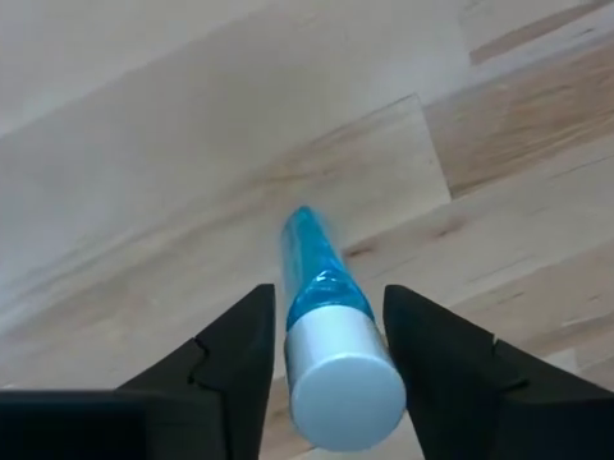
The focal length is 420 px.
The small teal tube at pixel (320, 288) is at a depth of 3.9 inches.
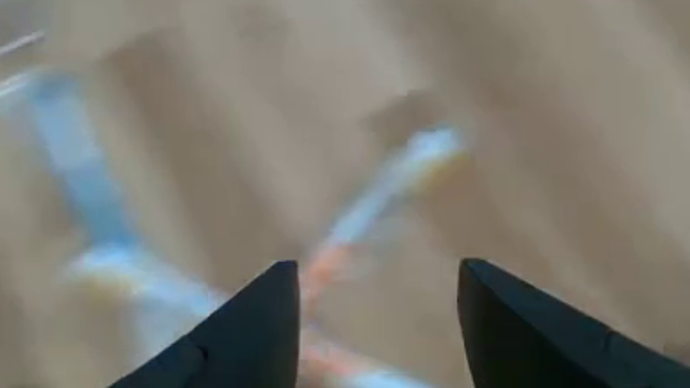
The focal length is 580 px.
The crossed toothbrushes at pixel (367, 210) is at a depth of 10.2 inches.
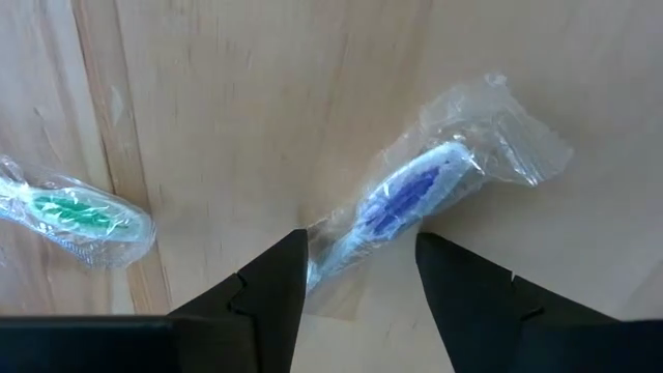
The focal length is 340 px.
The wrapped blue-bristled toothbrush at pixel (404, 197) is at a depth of 3.6 inches.
